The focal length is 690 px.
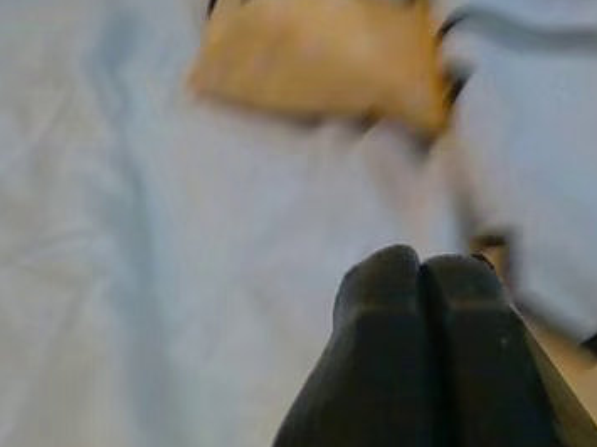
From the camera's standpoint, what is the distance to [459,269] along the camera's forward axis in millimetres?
84

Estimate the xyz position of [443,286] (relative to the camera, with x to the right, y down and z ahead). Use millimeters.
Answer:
(17, 8, 80)

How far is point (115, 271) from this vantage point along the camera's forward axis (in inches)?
8.99

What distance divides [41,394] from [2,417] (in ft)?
0.035

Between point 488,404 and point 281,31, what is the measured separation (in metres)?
0.252

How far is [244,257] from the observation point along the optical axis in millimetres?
229

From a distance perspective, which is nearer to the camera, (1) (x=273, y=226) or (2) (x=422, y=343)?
(2) (x=422, y=343)

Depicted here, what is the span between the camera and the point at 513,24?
0.819 ft

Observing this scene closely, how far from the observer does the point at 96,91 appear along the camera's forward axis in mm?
329

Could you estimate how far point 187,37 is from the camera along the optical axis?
0.381 m

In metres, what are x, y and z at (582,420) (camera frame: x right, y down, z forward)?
(0.027, 0.019, 0.063)

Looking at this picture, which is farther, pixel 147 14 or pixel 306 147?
pixel 147 14

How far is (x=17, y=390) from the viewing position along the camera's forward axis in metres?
0.193

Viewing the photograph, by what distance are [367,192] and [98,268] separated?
9.6 centimetres

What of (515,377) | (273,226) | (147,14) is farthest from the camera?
(147,14)

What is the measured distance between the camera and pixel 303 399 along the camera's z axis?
69mm

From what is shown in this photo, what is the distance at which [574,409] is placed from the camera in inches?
2.50

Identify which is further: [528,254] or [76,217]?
[76,217]

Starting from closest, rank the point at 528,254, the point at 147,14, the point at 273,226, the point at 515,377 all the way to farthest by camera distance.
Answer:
the point at 515,377 → the point at 528,254 → the point at 273,226 → the point at 147,14

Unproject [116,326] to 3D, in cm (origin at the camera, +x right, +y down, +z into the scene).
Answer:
(-5.4, 3.1, 20.9)

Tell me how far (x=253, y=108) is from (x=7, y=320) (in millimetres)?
137

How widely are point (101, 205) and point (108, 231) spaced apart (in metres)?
0.016

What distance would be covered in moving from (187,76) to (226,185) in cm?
9.9
